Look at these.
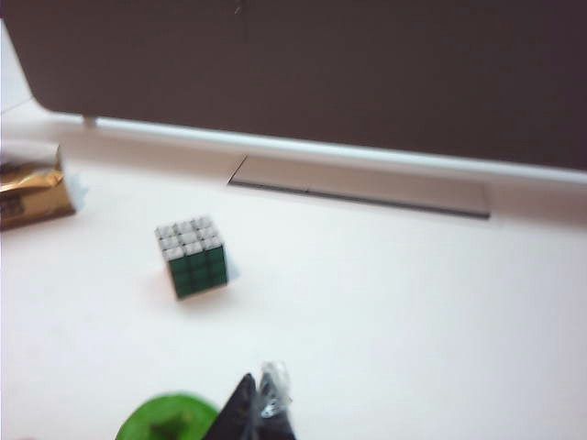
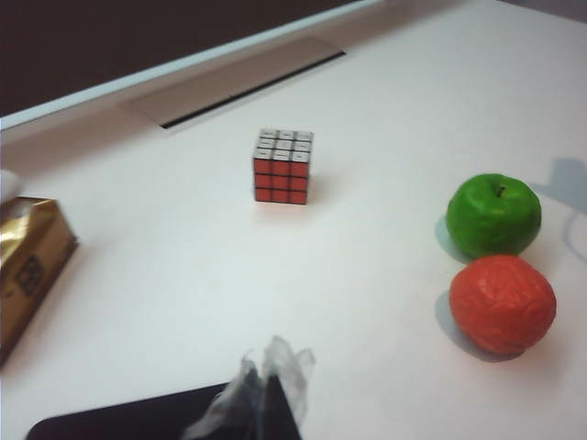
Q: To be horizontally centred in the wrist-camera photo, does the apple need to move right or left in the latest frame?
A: Left
